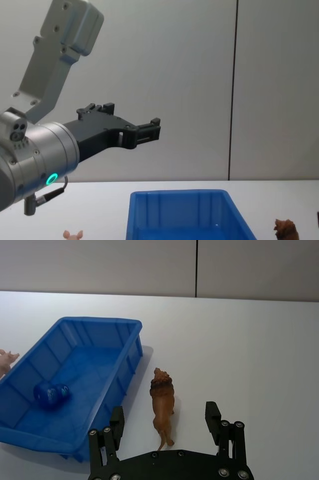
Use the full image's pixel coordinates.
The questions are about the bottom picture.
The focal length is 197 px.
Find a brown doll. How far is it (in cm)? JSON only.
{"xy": [162, 407], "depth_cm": 25.8}
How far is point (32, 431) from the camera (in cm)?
30.5
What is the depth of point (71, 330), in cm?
41.2
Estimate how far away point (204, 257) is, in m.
0.467
